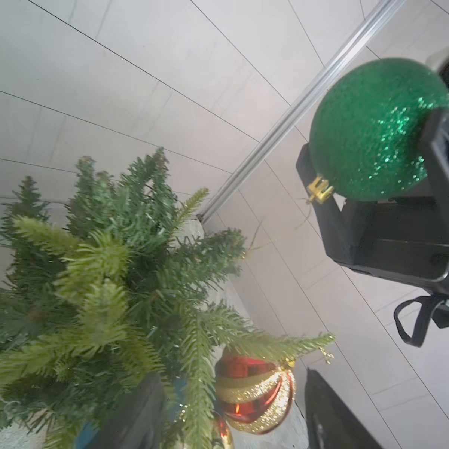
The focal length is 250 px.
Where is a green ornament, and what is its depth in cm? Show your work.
Pixel: (373, 111)
Opposite edges: (317, 108), (417, 141)
Size in pixels = √((417 − 317)² + (141 − 108)²) = 105 px
True size ≈ 4.2 cm
Distance = focal length × true size / size in pixels = 250 × 4.2 / 105 = 10.0 cm
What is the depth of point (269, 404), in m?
0.199
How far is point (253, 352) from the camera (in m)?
0.180
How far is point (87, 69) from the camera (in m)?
0.411
